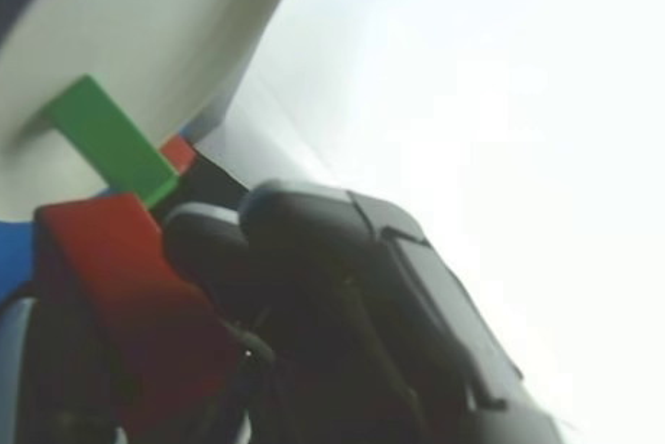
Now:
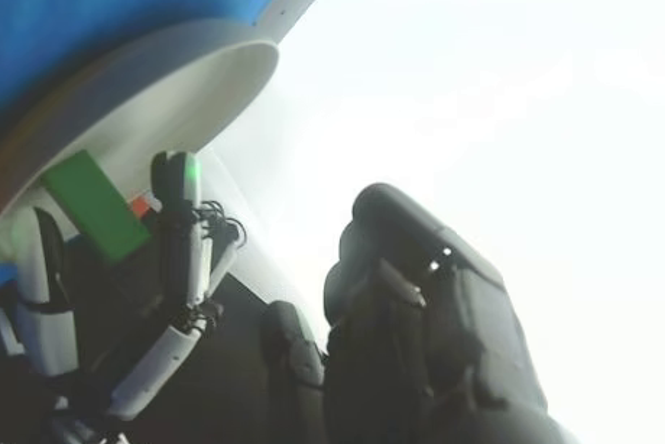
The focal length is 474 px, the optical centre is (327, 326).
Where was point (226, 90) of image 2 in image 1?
out of view
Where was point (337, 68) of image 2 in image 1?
out of view
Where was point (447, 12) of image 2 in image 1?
out of view
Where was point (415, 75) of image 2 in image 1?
out of view
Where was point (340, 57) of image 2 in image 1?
out of view
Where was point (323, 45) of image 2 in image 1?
out of view
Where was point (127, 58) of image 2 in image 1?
out of view
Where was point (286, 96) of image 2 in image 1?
out of view
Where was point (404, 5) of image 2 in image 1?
out of view
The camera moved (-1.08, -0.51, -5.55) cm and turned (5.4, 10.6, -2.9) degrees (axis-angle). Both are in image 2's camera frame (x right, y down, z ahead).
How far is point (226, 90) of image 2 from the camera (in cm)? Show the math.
Same point in image 1: out of view, so can't triangulate
Depth by eye ≈ 31.5 cm
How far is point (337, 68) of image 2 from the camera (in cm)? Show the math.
Same point in image 1: out of view, so can't triangulate
Depth by eye ≈ 40.4 cm
